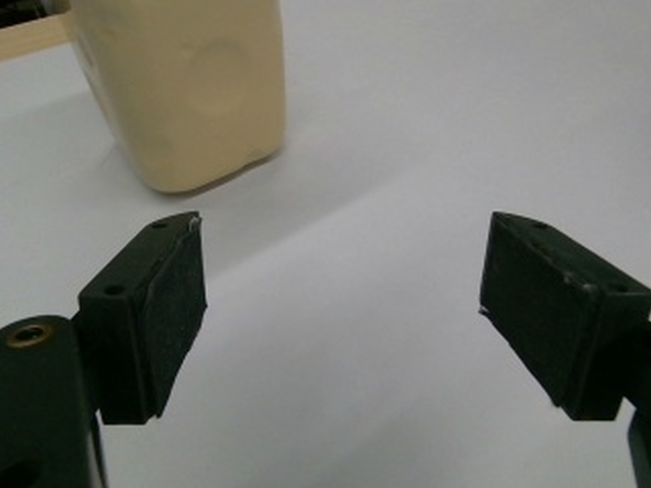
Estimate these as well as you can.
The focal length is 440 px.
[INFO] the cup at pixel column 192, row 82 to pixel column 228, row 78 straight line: 1.7 centimetres
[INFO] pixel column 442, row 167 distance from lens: 25.0 centimetres
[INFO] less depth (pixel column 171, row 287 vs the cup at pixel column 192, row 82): Pixel column 171, row 287
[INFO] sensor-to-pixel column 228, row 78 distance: 19.2 centimetres
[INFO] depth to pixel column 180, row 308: 9.0 centimetres
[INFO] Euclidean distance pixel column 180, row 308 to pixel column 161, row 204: 15.2 centimetres
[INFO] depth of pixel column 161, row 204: 22.7 centimetres
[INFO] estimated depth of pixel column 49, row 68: 30.7 centimetres
